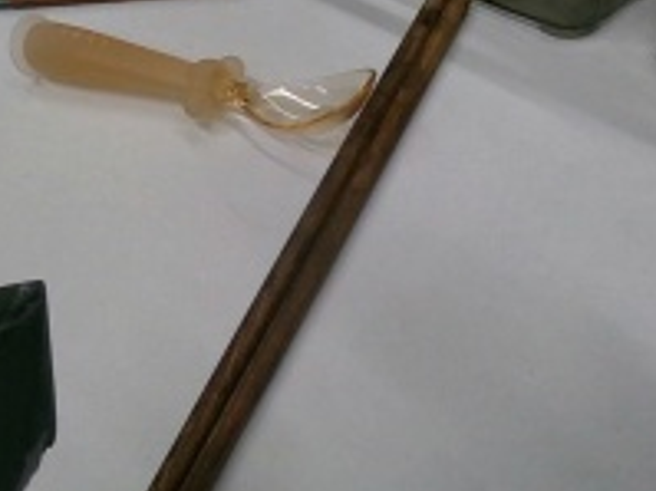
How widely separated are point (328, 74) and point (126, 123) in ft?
0.211

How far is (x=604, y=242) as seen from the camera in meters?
0.168

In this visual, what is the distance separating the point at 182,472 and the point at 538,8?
0.172 meters

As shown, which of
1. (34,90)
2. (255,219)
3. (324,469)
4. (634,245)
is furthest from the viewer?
(34,90)

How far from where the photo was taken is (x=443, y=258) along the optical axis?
0.171m

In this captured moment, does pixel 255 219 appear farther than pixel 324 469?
Yes

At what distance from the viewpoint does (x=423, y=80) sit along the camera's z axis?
21.4 centimetres

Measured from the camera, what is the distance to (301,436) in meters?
0.145

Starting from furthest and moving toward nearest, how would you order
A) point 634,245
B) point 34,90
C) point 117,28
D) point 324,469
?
1. point 117,28
2. point 34,90
3. point 634,245
4. point 324,469

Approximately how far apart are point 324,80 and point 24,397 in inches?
6.41

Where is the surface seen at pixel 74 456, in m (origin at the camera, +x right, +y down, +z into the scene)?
(-0.053, 0.044, 0.147)

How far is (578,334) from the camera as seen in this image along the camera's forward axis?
0.152 meters

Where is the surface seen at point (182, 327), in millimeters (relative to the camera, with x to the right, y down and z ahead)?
(-34, 19, 166)

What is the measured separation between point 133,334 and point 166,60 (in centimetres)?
9.6

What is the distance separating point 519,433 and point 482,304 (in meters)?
0.032

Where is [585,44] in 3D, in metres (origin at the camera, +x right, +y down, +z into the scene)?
(0.078, -0.061, 0.219)

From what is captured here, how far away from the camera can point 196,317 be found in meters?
0.168

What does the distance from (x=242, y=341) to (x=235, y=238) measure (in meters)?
0.032

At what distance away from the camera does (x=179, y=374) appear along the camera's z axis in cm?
15.8

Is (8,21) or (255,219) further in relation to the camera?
(8,21)

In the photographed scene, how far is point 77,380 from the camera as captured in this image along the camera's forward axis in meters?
0.160

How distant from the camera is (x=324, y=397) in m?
0.150

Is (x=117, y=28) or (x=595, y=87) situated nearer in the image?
(x=595, y=87)
